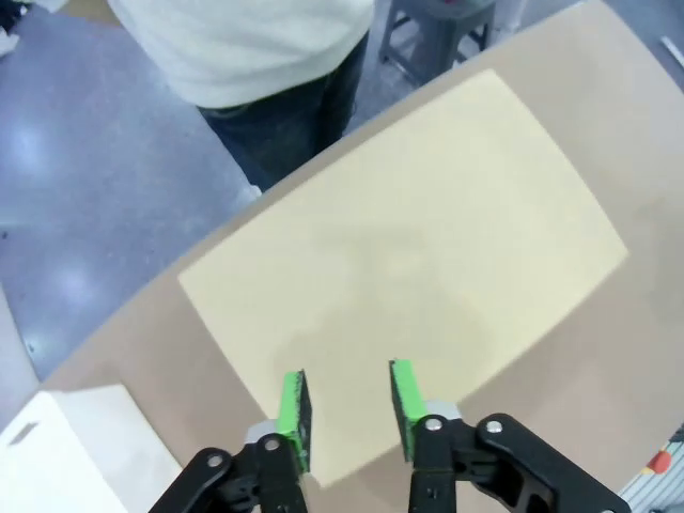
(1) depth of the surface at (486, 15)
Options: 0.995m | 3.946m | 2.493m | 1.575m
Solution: 0.995m
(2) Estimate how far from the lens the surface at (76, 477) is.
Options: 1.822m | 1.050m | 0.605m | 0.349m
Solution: 0.349m
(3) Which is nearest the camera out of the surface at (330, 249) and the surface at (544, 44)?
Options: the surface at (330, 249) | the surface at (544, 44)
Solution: the surface at (330, 249)
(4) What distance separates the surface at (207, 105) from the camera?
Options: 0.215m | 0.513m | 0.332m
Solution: 0.513m
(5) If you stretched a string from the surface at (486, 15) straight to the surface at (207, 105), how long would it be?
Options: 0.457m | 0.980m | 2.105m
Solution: 0.980m
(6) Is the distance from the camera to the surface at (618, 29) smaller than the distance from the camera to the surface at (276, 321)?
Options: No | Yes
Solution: No
